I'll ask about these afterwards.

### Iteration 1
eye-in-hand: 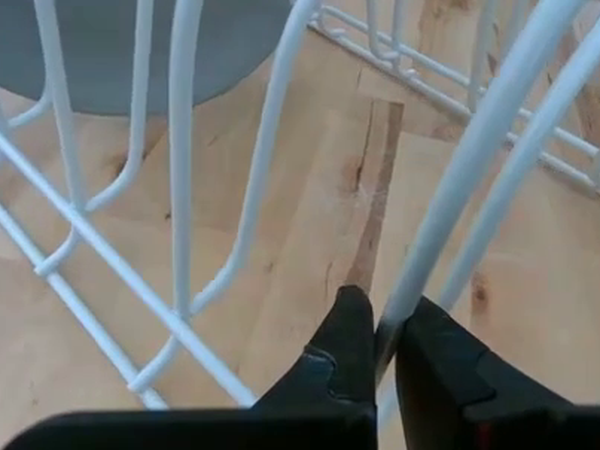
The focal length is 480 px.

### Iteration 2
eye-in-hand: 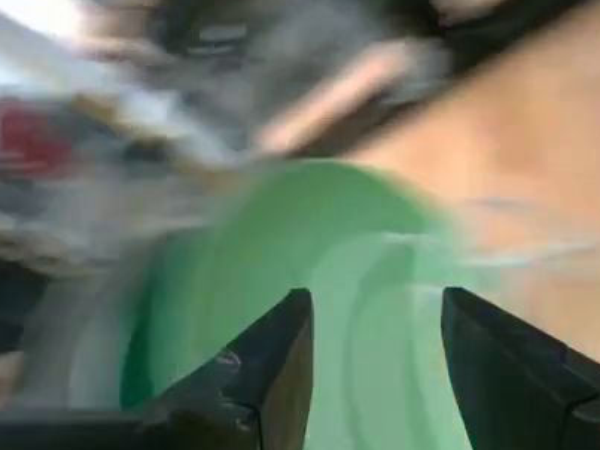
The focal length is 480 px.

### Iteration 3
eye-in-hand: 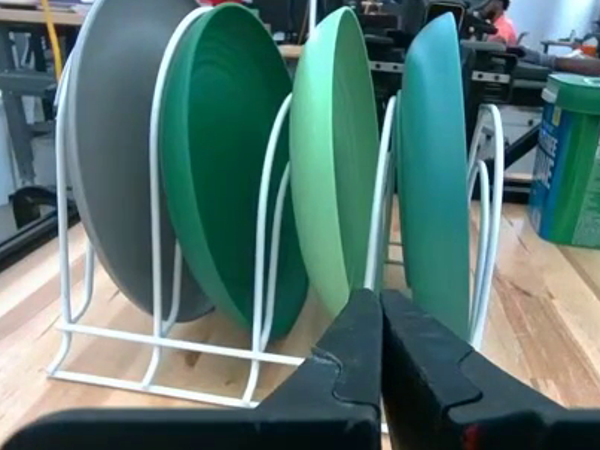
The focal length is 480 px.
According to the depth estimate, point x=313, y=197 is 27.6 cm from the camera.
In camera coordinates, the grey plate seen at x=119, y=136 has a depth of 32.6 cm.
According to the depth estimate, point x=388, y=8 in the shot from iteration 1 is 41.4 cm from the camera.
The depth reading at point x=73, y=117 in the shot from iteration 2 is 300.8 cm.
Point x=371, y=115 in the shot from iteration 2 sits 64.3 cm from the camera.
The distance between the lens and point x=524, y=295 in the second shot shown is 36.0 cm.
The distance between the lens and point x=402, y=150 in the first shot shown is 28.4 cm.
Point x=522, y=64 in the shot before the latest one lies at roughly 47.3 cm from the camera.
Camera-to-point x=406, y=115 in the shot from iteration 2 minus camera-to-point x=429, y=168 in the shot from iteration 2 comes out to 8.4 cm.
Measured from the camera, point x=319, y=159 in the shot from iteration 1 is 27.4 cm away.
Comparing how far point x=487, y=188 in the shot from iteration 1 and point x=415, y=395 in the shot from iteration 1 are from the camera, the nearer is point x=415, y=395 in the shot from iteration 1.
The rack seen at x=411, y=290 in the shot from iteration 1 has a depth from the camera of 9.0 cm.
